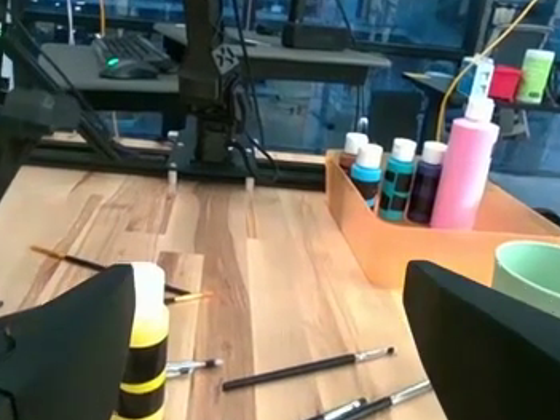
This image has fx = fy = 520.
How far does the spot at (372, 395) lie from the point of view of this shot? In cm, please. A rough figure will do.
about 37cm
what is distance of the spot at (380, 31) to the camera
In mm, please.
about 3553mm
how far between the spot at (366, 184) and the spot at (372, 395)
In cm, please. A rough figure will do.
about 29cm
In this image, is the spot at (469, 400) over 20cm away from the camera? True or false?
false
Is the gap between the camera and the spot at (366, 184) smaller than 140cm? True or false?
true
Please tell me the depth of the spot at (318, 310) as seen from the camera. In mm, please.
about 455mm
